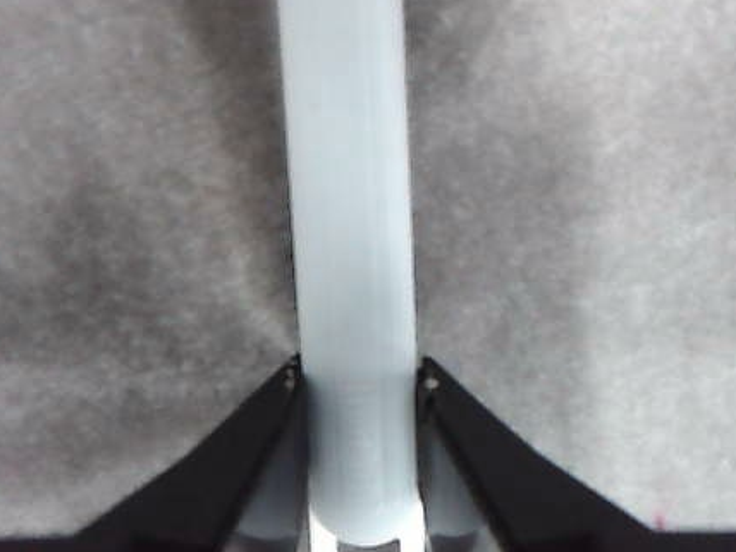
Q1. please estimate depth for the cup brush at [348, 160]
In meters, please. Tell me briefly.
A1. The depth of the cup brush at [348, 160] is 0.110 m.

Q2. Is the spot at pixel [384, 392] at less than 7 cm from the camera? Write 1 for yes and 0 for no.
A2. 0

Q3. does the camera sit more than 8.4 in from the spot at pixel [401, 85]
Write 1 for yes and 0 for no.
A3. 0

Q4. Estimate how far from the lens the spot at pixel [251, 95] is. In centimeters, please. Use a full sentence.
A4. Along the camera's viewing axis, the spot at pixel [251, 95] is 12.7 cm out.

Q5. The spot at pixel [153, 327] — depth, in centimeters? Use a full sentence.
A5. The camera is separated from the spot at pixel [153, 327] by 13.0 cm.

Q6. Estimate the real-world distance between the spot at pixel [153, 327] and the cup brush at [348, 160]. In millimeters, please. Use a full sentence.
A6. The spot at pixel [153, 327] and the cup brush at [348, 160] sit about 46 mm from each other.

